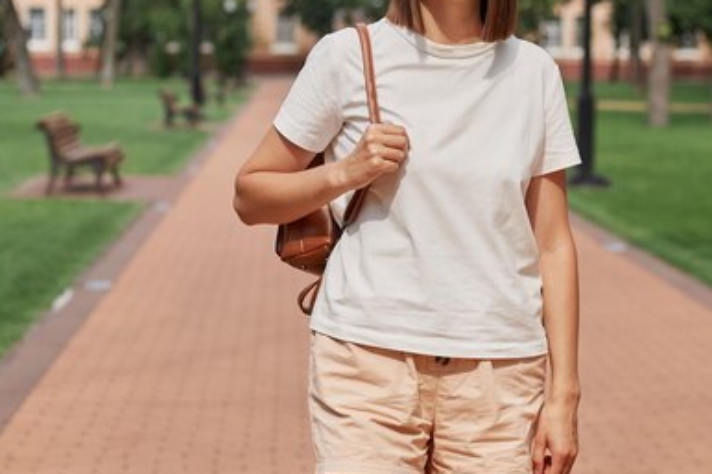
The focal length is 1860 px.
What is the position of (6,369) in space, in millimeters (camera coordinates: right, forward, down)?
(-1720, 9249, 653)

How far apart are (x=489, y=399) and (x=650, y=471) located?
3928 mm

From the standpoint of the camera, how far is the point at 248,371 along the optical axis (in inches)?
365

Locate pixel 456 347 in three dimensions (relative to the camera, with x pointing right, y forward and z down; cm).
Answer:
(17, 322, 19)

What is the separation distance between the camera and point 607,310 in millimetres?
11707

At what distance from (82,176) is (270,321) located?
12360mm

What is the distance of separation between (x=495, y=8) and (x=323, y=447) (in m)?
0.82

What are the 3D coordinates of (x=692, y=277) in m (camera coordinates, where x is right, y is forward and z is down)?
(2.46, 13.51, 0.30)

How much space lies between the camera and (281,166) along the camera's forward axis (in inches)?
130

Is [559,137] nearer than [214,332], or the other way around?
[559,137]

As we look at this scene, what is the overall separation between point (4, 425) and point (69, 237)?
7.94 m

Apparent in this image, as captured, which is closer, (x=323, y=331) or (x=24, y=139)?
(x=323, y=331)

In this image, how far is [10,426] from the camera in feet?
25.7

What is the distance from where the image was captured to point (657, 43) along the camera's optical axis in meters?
36.9

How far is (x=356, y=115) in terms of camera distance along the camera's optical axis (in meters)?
3.26

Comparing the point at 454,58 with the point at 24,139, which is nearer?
the point at 454,58

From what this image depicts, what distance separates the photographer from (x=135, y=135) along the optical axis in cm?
3288

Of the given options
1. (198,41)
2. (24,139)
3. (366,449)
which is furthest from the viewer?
(198,41)

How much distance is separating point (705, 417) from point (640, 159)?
767 inches

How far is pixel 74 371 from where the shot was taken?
9222 mm

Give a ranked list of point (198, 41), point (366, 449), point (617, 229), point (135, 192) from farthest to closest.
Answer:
point (198, 41)
point (135, 192)
point (617, 229)
point (366, 449)

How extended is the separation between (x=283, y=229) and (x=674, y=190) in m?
18.6

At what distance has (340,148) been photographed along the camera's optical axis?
3.32 metres
